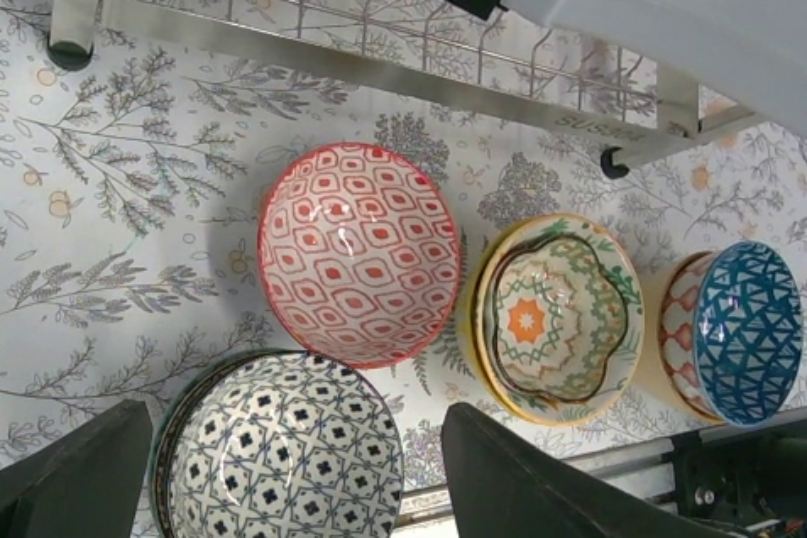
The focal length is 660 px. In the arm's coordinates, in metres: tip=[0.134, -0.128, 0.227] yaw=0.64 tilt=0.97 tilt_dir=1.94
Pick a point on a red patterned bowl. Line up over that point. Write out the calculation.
Red patterned bowl: pixel (357, 237)
Spot straight below the gripper: (148, 385)
Gap right in the picture ≈ 0.119 m
Gap up in the picture ≈ 0.086 m
Picture right, in the arm's axes = (cos(yaw), sin(yaw)) = (cos(0.64), sin(0.64)) = (0.802, 0.597)
Picture up, in the arm's axes = (-sin(yaw), cos(yaw)) = (-0.597, 0.802)
Move = gap right × picture right + gap up × picture up = 0.119 × (0.802, 0.597) + 0.086 × (-0.597, 0.802) = (0.044, 0.140) m
New position = tip + move = (0.134, -0.128) + (0.044, 0.140) = (0.178, 0.012) m
Length of the move = √(0.044² + 0.140²) = 0.147 m
Lined up before moving (within 0.02 m)? 0.147 ≥ 0.02, so no
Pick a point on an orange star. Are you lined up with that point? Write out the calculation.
Orange star: pixel (527, 315)
Spot straight below the gripper: (148, 385)
Gap right in the picture ≈ 0.227 m
Gap up in the picture ≈ 0.042 m
Picture right, in the arm's axes = (cos(yaw), sin(yaw)) = (cos(0.64), sin(0.64)) = (0.802, 0.597)
Picture up, in the arm's axes = (-sin(yaw), cos(yaw)) = (-0.597, 0.802)
Move = gap right × picture right + gap up × picture up = 0.227 × (0.802, 0.597) + 0.042 × (-0.597, 0.802) = (0.157, 0.169) m
New position = tip + move = (0.134, -0.128) + (0.157, 0.169) = (0.291, 0.041) m
Length of the move = √(0.157² + 0.169²) = 0.231 m
Lined up (within 0.02 m)? 0.231 ≥ 0.02, so no
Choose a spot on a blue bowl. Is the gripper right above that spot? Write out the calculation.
Blue bowl: pixel (748, 332)
Spot straight below the gripper: (148, 385)
Gap right in the picture ≈ 0.395 m
Gap up in the picture ≈ 0.034 m
Picture right, in the arm's axes = (cos(yaw), sin(yaw)) = (cos(0.64), sin(0.64)) = (0.802, 0.597)
Picture up, in the arm's axes = (-sin(yaw), cos(yaw)) = (-0.597, 0.802)
Move = gap right × picture right + gap up × picture up = 0.395 × (0.802, 0.597) + 0.034 × (-0.597, 0.802) = (0.296, 0.263) m
New position = tip + move = (0.134, -0.128) + (0.296, 0.263) = (0.430, 0.135) m
Length of the move = √(0.296² + 0.263²) = 0.396 m
Lined up (within 0.02 m)? 0.396 ≥ 0.02, so no
